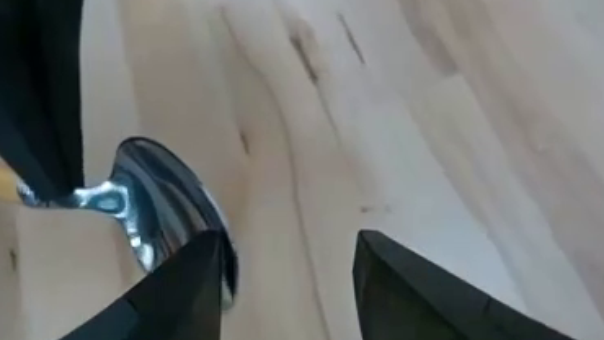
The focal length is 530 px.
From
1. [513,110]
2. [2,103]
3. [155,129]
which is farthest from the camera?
[155,129]

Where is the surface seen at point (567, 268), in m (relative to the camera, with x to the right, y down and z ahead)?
(0.082, 0.031, 0.177)

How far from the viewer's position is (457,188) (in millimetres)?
196

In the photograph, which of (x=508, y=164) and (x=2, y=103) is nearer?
(x=2, y=103)

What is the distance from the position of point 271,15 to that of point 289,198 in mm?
94

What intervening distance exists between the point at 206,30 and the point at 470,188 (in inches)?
5.69

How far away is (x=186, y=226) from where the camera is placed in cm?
13.1

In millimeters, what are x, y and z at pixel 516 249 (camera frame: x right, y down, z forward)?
(69, 26, 183)

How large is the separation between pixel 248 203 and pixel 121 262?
0.198 ft

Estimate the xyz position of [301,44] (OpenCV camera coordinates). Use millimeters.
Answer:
(-1, -56, 239)

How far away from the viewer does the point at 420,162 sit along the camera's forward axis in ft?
0.67

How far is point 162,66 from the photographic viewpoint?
256 millimetres

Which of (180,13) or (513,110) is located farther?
(180,13)

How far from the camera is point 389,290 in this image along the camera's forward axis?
0.286 feet

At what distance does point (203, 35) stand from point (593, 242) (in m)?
0.18

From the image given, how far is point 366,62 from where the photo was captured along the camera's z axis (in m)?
0.23

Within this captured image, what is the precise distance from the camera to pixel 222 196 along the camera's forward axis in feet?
0.71

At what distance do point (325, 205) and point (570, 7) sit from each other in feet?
0.39

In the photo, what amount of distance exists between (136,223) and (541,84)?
6.00 inches

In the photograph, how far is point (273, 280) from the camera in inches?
7.82

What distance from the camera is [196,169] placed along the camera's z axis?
22.7cm

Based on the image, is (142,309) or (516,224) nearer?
(142,309)

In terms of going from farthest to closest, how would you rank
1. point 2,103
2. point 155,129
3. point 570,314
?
point 155,129
point 570,314
point 2,103
